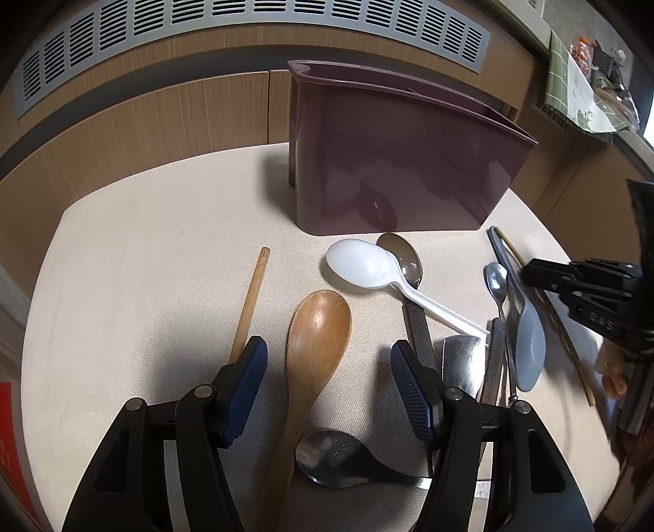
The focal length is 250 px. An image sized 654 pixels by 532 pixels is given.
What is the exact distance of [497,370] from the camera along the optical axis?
0.122m

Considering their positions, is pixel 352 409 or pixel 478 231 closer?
pixel 352 409

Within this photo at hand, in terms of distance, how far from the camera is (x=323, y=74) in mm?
136

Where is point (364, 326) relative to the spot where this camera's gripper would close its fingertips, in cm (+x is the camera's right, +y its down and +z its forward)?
(2.1, -0.7, 0.7)

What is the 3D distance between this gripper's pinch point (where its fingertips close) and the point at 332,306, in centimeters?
1.9

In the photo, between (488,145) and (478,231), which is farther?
(478,231)

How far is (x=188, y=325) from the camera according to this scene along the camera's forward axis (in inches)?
4.82

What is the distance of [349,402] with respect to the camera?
111 mm

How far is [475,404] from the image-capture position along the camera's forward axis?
0.065 metres

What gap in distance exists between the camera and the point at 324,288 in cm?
14.9

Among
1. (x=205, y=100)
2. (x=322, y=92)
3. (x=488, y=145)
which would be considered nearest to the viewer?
(x=322, y=92)

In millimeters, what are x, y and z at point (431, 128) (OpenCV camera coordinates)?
(58, -82, 114)

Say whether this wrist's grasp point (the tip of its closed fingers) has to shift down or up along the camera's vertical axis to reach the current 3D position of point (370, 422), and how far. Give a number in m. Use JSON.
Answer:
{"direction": "down", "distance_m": 0.036}

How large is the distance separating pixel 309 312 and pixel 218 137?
0.219m

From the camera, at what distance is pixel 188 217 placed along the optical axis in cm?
17.0

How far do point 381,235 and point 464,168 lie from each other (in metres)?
0.079

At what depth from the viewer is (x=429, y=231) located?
0.194m

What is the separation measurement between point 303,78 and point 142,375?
168 millimetres

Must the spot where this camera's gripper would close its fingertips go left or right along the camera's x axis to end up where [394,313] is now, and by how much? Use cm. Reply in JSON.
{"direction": "right", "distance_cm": 4.0}

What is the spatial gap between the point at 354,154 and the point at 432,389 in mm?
117

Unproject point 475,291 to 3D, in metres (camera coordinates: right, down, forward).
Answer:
(0.110, 0.011, 0.164)

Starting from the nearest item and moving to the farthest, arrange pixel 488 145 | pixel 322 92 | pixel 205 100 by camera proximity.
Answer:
pixel 322 92, pixel 488 145, pixel 205 100

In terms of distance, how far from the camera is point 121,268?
13.5cm

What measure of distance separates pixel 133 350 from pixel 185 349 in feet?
0.116

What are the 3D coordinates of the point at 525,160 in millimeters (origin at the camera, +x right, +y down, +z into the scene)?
(159, -93, 140)

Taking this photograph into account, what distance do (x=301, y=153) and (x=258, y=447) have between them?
0.489 feet

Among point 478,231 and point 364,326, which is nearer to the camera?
point 364,326
